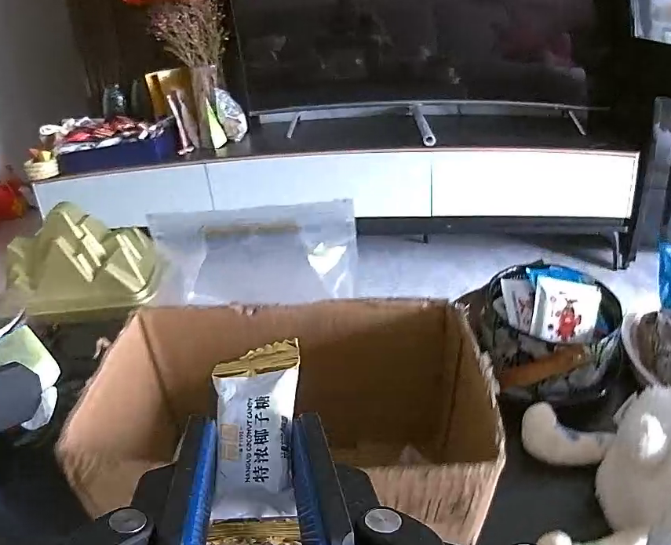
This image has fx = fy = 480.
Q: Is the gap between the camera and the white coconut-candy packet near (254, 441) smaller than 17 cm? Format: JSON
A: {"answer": true}
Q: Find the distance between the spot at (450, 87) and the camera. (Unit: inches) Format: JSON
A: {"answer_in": 58.2}
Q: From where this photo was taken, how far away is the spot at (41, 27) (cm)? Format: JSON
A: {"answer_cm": 260.5}
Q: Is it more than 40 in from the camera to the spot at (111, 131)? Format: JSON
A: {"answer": true}
